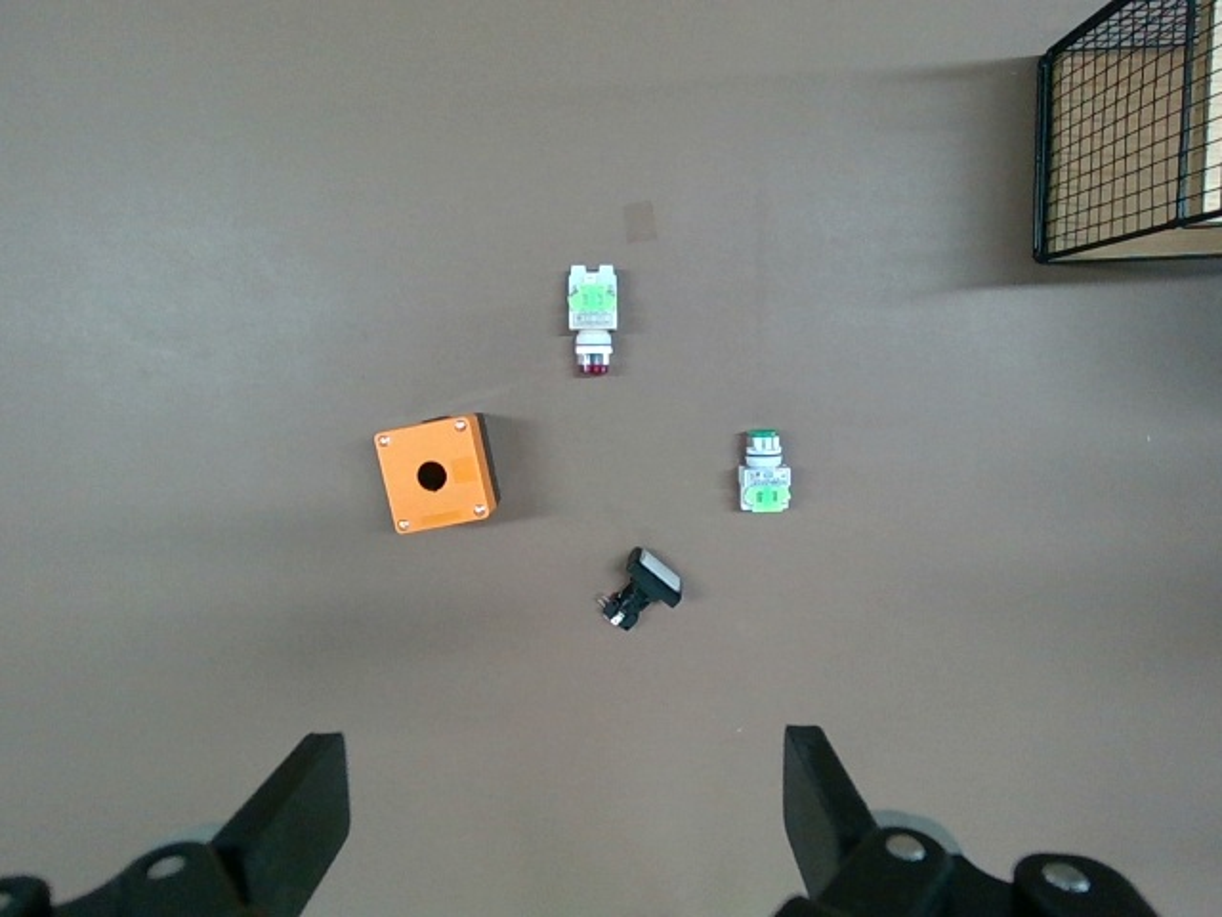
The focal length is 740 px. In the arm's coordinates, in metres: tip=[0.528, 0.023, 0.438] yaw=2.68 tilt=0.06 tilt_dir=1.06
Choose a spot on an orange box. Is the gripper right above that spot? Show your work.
Orange box: at (440, 472)
Spot straight below the gripper: (606, 464)
Gap right in the picture ~ -0.122 m
Gap up in the picture ~ 0.004 m
Picture right, in the arm's axes = (cos(yaw), sin(yaw)) = (cos(2.68), sin(2.68)) = (-0.895, 0.445)
Picture up, in the arm's axes = (-sin(yaw), cos(yaw)) = (-0.445, -0.895)
Move = gap right * picture right + gap up * picture up = -0.122 * (-0.895, 0.445) + 0.004 * (-0.445, -0.895) = (0.107, -0.058) m
Target = tip + move = (0.528, 0.023) + (0.107, -0.058) = (0.635, -0.035) m
Distance to move = sqrt(0.107**2 + (-0.058)**2) = 0.122 m
Lined up (within 0.02 m)? 0.122 >= 0.02, so no
